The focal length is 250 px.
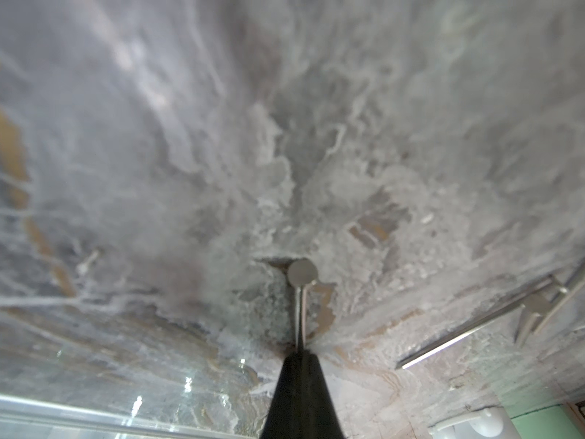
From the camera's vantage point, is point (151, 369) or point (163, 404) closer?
point (151, 369)

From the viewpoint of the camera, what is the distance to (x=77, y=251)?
49 millimetres

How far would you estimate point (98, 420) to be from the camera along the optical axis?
0.343 feet

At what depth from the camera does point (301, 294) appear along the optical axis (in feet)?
0.211

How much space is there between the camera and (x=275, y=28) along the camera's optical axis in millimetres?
33

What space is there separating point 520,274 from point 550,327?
80 mm

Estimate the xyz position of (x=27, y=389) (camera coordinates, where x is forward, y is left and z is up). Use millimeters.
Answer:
(80, 84, -51)

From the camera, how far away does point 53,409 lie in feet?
0.303

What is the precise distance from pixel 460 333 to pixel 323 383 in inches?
2.76

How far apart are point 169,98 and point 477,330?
0.454 feet

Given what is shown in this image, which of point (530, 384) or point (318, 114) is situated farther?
point (530, 384)

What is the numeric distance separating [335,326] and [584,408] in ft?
2.151

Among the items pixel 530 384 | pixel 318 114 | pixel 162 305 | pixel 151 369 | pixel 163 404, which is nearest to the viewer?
pixel 318 114

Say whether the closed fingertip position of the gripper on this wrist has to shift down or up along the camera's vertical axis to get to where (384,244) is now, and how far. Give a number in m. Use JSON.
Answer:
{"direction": "up", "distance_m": 0.046}

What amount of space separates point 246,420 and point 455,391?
0.158 meters

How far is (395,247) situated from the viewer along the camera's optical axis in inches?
2.38

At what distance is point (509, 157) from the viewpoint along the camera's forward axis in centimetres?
4.8

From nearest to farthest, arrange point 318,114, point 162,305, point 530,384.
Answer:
point 318,114
point 162,305
point 530,384

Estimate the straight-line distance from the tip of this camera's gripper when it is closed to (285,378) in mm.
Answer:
18

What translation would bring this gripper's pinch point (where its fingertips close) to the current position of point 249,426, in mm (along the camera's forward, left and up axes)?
(56, 30, -67)

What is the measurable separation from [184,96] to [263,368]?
93 millimetres

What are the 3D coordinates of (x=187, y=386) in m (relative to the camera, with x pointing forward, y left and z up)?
(0.096, 0.040, -0.061)

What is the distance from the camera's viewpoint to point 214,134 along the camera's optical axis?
3.9 cm

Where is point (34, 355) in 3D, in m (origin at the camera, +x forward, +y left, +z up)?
(0.069, 0.070, -0.035)

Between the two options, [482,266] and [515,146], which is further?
[482,266]

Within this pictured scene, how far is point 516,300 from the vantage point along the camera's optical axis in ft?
0.302

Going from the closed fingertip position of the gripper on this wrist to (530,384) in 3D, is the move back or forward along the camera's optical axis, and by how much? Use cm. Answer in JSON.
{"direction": "forward", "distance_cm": 13.1}
